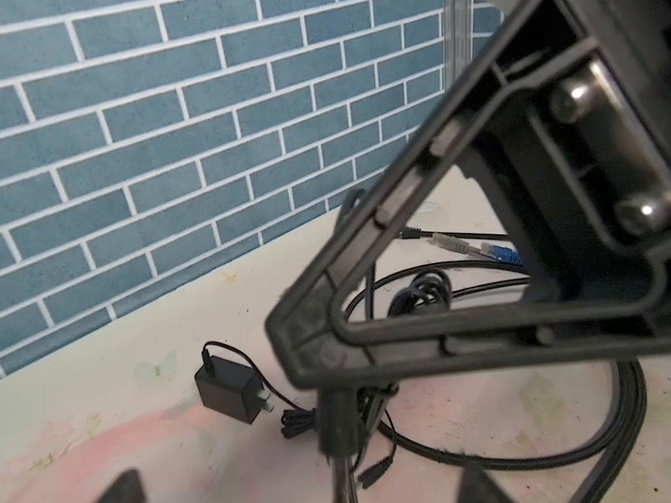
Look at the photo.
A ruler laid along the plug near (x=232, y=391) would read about 2.6 inches.
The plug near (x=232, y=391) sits 13.4 inches from the camera.
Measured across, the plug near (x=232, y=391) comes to 1.6 inches.
